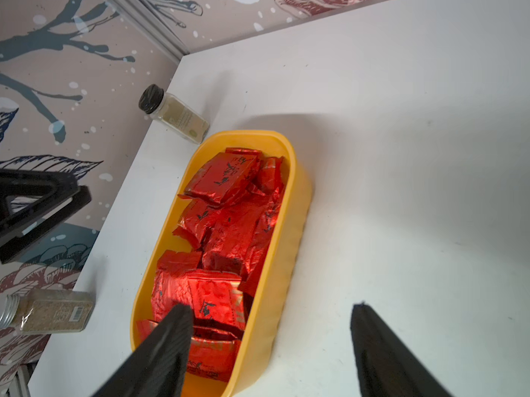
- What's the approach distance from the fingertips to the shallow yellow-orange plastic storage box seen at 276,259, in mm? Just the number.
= 102
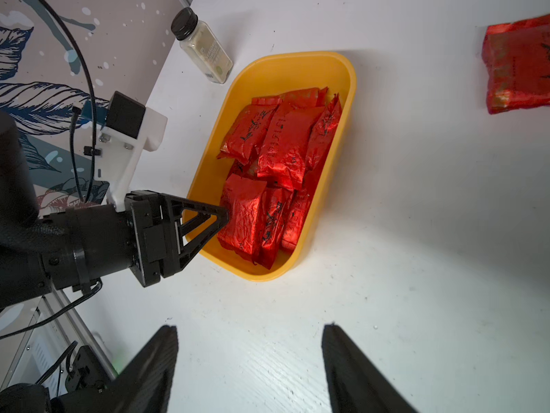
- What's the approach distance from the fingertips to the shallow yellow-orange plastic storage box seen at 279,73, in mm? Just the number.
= 273
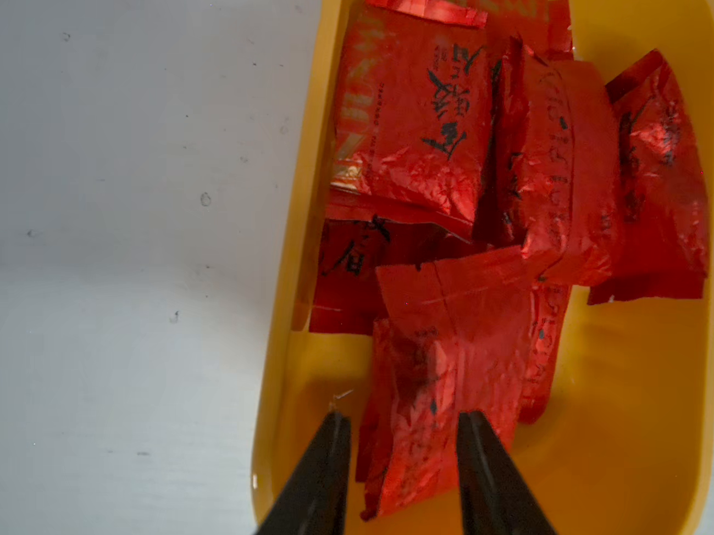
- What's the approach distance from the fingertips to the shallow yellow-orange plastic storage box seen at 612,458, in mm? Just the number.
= 43
